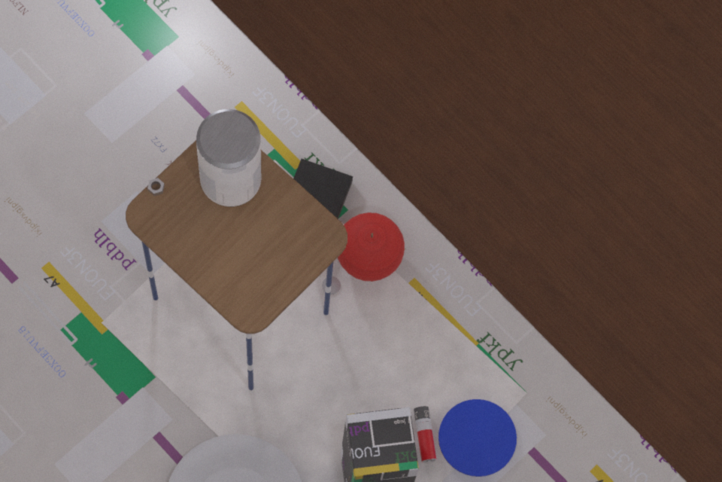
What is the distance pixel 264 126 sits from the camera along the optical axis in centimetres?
243.2

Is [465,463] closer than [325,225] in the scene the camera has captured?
No

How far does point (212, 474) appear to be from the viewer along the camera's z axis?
7.484 feet

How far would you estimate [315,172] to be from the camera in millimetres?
2391

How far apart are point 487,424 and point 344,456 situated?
0.192 m

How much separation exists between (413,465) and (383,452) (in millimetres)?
35

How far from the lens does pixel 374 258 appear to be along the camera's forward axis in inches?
90.80

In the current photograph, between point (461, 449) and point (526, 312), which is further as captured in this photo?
point (526, 312)

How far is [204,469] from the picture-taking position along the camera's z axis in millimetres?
2278

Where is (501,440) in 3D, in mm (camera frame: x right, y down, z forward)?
(168, 239, 2309)

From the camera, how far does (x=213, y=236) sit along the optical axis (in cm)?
207.1

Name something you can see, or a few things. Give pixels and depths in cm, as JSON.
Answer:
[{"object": "box", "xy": [379, 446], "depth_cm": 209.9}, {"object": "battery", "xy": [425, 434], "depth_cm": 229.3}]

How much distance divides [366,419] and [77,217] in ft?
1.646

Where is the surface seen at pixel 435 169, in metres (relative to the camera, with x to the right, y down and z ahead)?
(0.125, -0.120, 3.227)

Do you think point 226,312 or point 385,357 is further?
point 385,357

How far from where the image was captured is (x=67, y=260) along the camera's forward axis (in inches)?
93.05

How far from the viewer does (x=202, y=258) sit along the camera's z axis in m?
2.062

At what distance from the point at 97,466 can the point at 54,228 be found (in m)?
0.304
